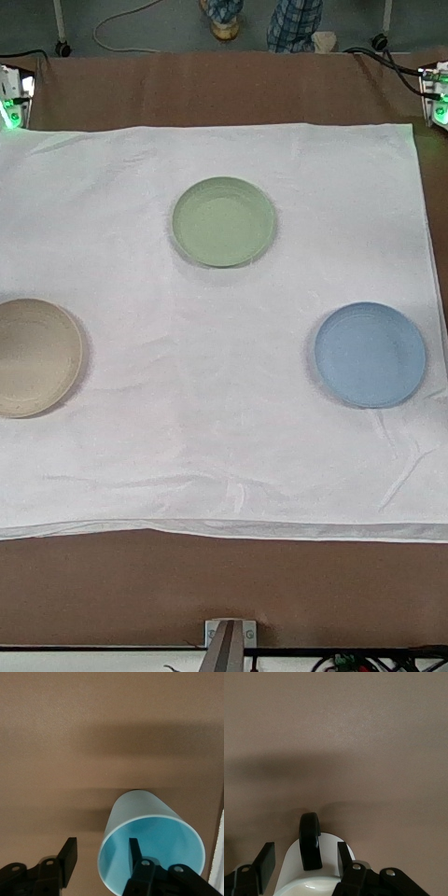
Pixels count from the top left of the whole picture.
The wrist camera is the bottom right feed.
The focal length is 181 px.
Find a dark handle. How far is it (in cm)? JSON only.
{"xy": [309, 840], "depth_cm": 15.0}
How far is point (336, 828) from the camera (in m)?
0.222
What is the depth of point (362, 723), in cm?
19.8
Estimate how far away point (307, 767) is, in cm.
20.8
